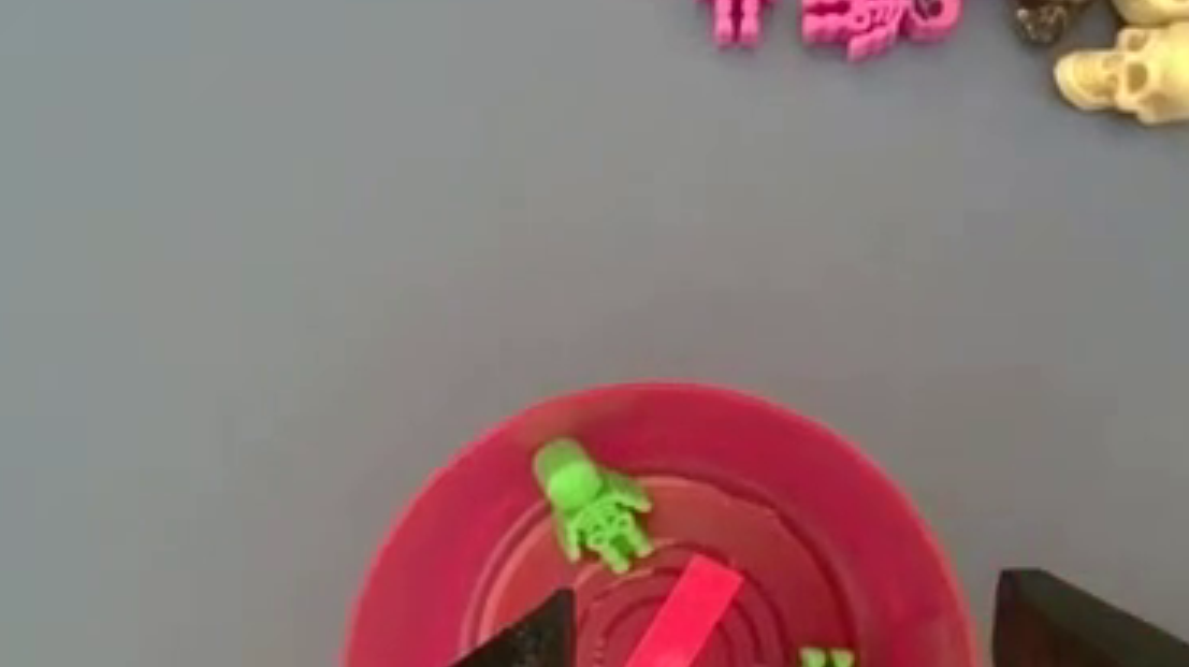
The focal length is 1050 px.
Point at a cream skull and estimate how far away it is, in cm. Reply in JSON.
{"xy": [1151, 78], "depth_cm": 22.2}
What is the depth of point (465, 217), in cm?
24.0
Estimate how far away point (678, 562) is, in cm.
23.2
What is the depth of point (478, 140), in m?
0.241
